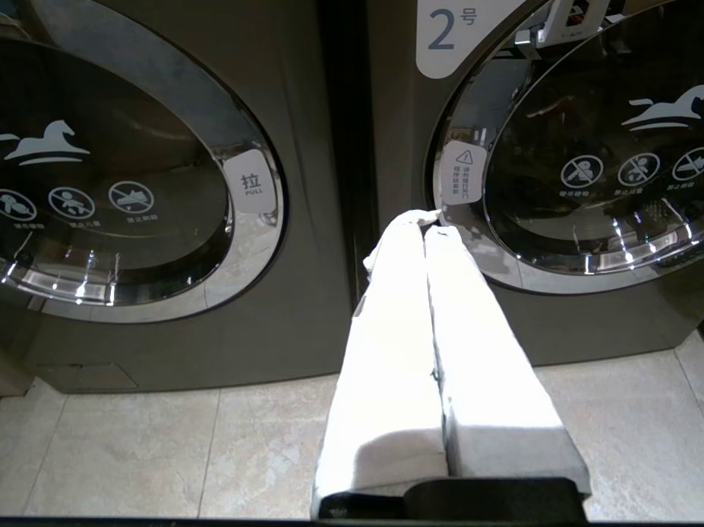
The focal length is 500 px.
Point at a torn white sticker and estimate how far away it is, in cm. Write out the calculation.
Pixel: (462, 157)
Edge pixels: (438, 171), (481, 175)
Size in the image = √((481 − 438)² + (175 − 171)²) = 43 px
True size ≈ 5.5 cm
Distance = focal length × true size ÷ size in the image = 500 × 5.5 ÷ 43 = 64.0 cm
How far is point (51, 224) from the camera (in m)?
0.66
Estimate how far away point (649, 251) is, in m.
0.78
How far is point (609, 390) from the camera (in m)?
1.04
